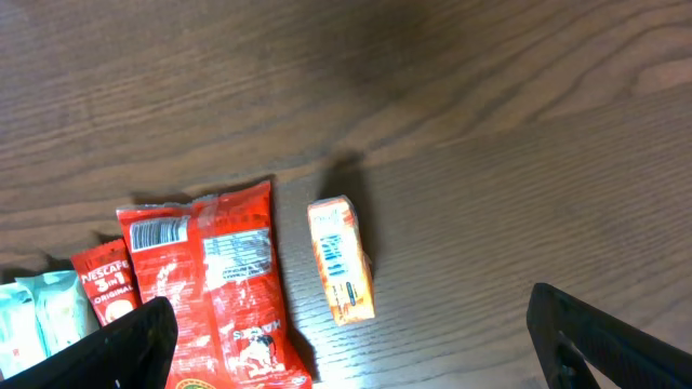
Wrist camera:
Question: To move the barcode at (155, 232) farther from the middle of the picture, which way would it have to go, right or left?
[1] right
[2] left
Answer: [2] left

Question: Should an alarm that triggers when the barcode is left of the gripper in the camera view stay silent?
[1] no
[2] yes
Answer: [1] no

